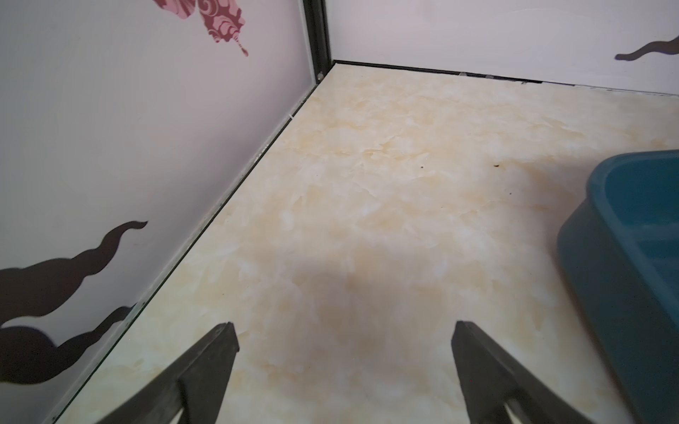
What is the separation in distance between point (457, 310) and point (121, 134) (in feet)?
1.066

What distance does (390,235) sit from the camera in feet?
0.739

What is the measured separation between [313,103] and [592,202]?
33.5 centimetres

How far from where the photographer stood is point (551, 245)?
202 mm

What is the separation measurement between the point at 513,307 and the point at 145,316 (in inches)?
11.69

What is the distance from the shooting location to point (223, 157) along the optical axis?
325mm

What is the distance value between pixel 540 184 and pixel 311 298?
0.248 metres

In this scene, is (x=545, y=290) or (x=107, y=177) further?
(x=107, y=177)

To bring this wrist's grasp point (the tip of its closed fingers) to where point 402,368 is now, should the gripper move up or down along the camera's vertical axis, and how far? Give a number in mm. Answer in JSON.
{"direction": "down", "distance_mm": 57}

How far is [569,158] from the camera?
10.21 inches

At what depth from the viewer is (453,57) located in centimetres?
41.5

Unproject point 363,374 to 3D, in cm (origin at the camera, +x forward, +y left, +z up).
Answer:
(16.5, -1.5, -11.1)

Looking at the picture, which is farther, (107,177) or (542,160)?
(542,160)

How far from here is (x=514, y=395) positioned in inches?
2.55

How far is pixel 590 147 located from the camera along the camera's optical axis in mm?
267

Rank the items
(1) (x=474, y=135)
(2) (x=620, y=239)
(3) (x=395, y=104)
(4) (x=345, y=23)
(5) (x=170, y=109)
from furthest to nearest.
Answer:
1. (4) (x=345, y=23)
2. (3) (x=395, y=104)
3. (1) (x=474, y=135)
4. (5) (x=170, y=109)
5. (2) (x=620, y=239)

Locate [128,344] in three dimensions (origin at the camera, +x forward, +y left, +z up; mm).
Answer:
(189, 170, -106)

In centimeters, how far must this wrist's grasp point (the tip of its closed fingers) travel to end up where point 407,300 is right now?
11.1

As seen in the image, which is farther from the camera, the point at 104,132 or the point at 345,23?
the point at 345,23

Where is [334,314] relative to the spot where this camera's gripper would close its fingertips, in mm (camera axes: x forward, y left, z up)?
(94, 6, -33)

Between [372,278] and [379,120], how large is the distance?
0.709 feet

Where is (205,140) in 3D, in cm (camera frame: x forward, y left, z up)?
(29.8, 17.1, 7.5)

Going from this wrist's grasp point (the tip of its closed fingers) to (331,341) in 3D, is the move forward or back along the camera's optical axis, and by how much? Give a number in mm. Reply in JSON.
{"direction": "forward", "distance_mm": 83}

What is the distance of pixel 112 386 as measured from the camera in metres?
0.174

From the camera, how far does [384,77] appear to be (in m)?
0.403

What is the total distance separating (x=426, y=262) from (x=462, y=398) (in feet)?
0.289

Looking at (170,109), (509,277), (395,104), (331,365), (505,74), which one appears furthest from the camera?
(505,74)
